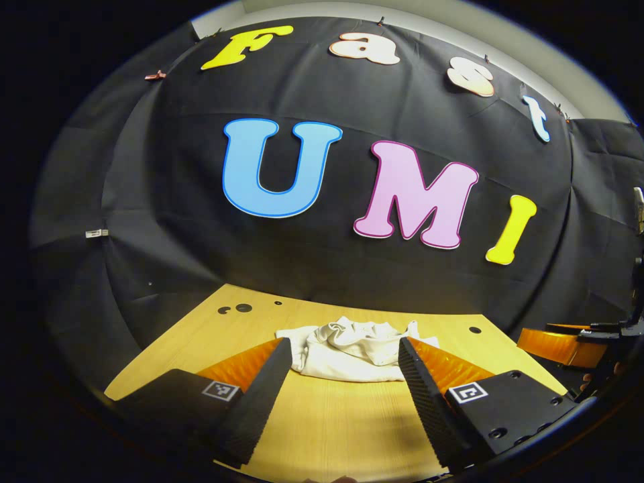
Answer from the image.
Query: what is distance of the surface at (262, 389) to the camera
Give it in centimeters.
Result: 8.0 cm
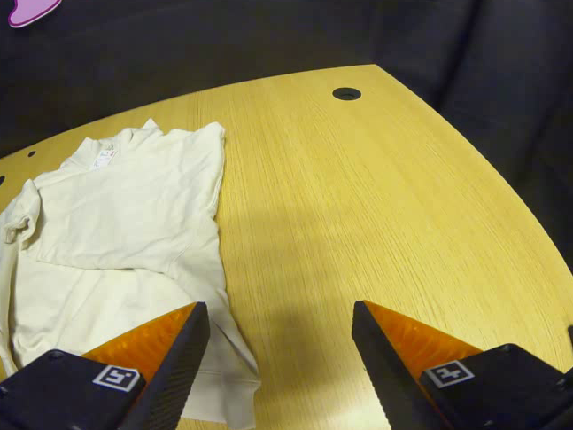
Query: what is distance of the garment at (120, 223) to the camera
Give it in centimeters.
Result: 30.9 cm
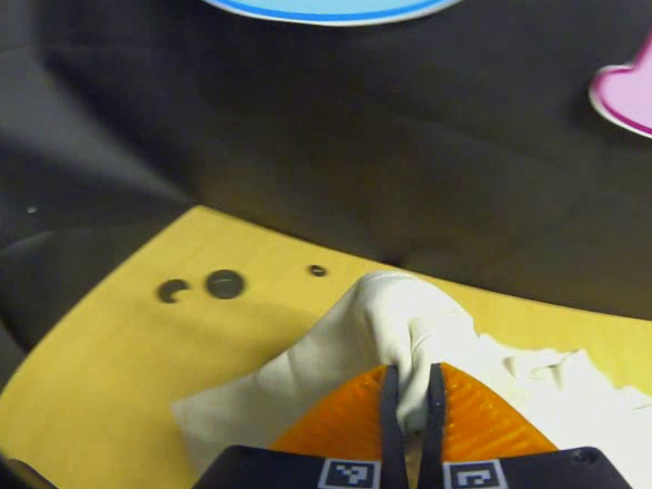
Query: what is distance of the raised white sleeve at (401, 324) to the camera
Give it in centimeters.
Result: 14.8 cm
